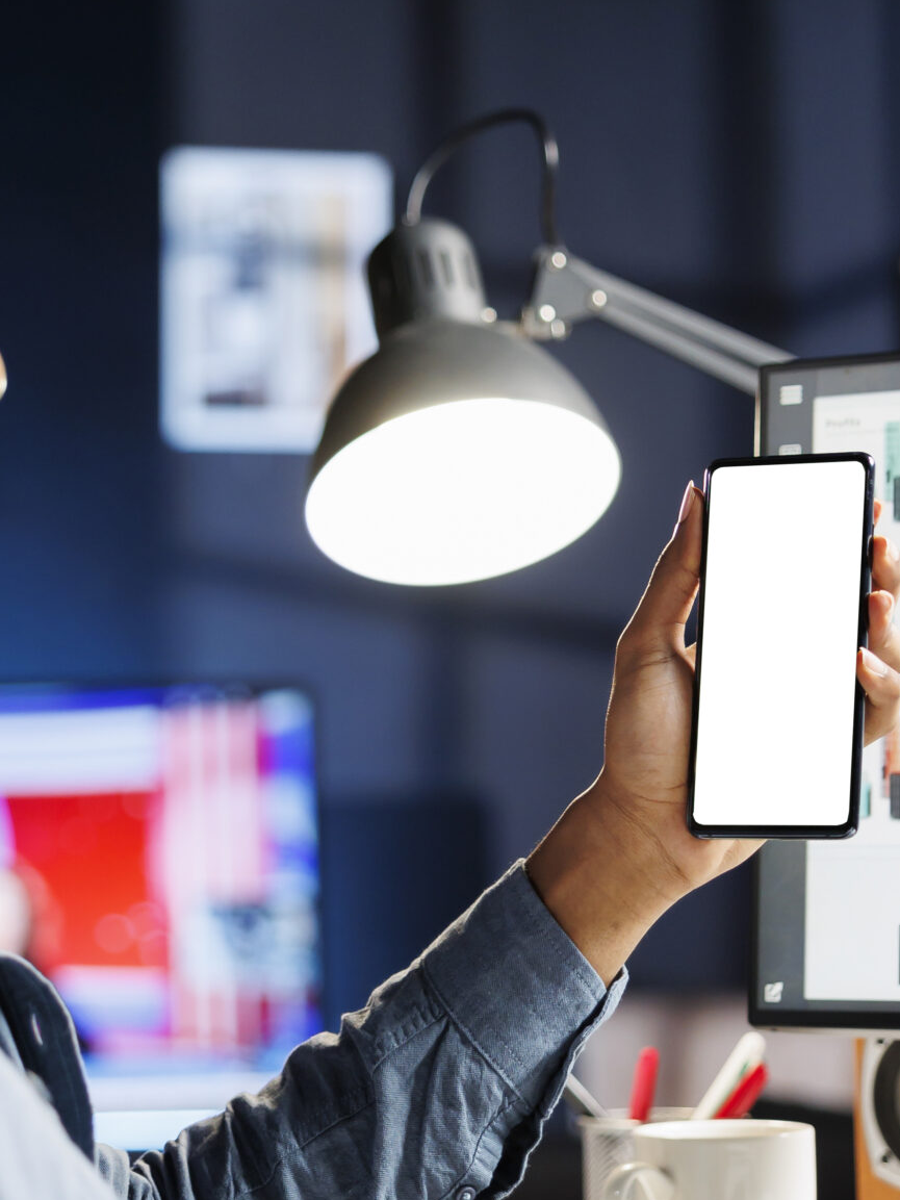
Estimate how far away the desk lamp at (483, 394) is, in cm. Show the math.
Edges: (608, 272), (328, 555)
True span: about 23.9 cm
Apparent span = sqrt((608 - 328)^2 + (555 - 272)^2) = 398 px
Focal length: about 2370 px
Depth = focal length * true span / apparent span = 2370 * 23.9 / 398 = 142.3 cm
